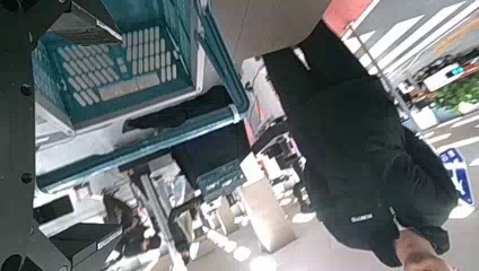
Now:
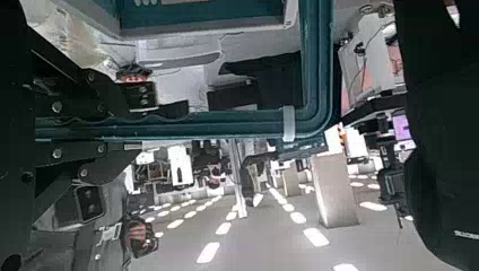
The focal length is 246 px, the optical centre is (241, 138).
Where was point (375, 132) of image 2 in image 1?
[281, 154]
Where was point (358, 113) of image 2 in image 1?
[263, 140]
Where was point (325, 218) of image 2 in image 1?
[267, 244]
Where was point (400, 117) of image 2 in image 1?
hidden
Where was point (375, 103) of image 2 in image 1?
[273, 129]
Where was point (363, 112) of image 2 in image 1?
[266, 139]
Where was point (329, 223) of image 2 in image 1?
[271, 247]
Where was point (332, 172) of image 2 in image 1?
[261, 197]
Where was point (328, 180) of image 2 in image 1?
[259, 206]
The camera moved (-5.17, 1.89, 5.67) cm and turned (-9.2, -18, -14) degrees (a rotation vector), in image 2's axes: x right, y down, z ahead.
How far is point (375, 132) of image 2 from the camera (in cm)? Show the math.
Same point in image 1: (281, 154)
Lens distortion: small
Corrected for the turn = (281, 154) rotated by (9.2, 18, 14) degrees = (366, 134)
Shift in x = 366 − 375 = -9 px, too small to triangulate
Depth by eye ≈ 203.6 cm
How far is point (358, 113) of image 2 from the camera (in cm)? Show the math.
Same point in image 1: (263, 140)
Lens distortion: small
Corrected for the turn = (263, 140) rotated by (9.2, 18, 14) degrees = (350, 115)
Shift in x = 350 − 358 = -8 px, too small to triangulate
Depth by eye ≈ 191.2 cm
